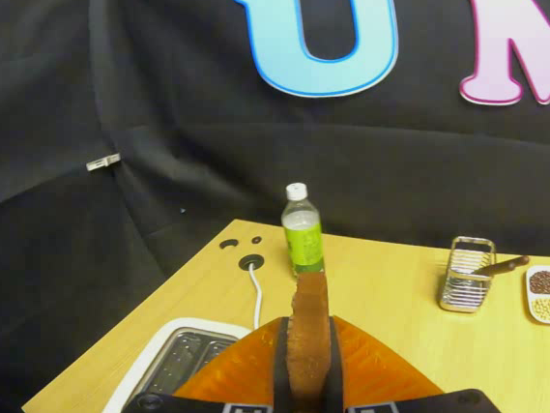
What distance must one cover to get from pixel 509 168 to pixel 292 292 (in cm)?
48.3

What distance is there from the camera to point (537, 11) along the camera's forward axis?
0.286 m

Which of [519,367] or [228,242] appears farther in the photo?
[228,242]

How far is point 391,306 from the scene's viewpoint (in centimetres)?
46.7

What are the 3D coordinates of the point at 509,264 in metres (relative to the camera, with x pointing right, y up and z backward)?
(0.293, -0.088, -0.315)

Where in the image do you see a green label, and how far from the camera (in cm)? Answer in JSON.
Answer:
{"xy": [302, 229], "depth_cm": 49.5}

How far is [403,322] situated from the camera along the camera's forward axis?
42.9cm

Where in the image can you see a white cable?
(256,291)

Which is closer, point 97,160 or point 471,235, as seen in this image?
point 471,235

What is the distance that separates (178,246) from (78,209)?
1.060 feet

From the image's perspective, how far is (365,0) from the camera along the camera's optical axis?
0.426 meters

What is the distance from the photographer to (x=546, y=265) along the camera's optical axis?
0.425m

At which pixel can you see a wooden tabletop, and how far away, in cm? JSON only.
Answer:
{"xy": [400, 320], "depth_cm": 43.4}

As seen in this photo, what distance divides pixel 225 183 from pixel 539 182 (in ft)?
2.347

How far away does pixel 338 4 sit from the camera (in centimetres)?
45.0

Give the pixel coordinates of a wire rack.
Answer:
[466,275]

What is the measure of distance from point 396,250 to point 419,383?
1.860ft

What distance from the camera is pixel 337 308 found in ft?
1.592

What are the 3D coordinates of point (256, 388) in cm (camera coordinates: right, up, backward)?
(-0.8, -6.7, -8.6)

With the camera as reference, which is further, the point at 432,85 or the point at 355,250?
the point at 355,250

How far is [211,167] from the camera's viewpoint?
0.781 metres
